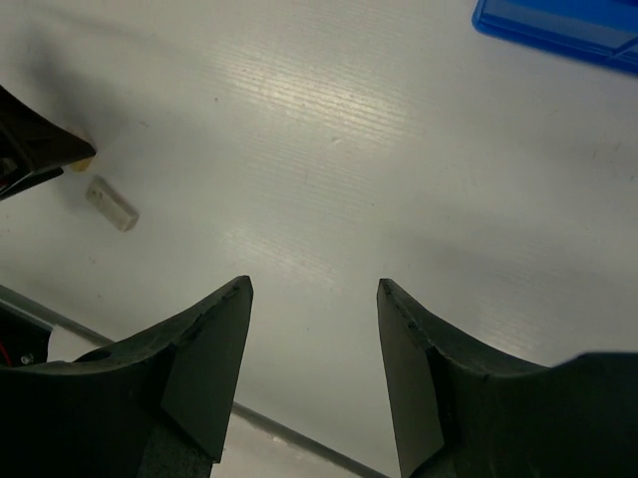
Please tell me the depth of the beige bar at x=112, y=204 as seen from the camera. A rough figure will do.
Looks like 0.37 m.
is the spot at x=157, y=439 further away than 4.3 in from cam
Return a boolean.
false
